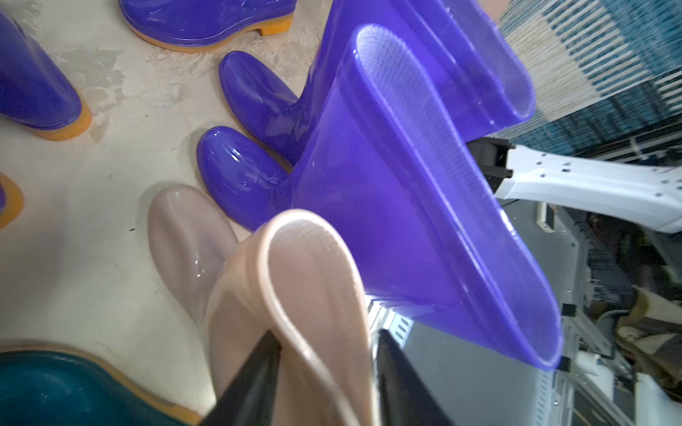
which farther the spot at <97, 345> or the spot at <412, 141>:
the spot at <97, 345>
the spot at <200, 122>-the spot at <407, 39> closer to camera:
the spot at <407, 39>
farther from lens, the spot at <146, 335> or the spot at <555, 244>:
the spot at <555, 244>
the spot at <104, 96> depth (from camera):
0.289 m
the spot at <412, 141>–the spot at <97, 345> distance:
0.345 m
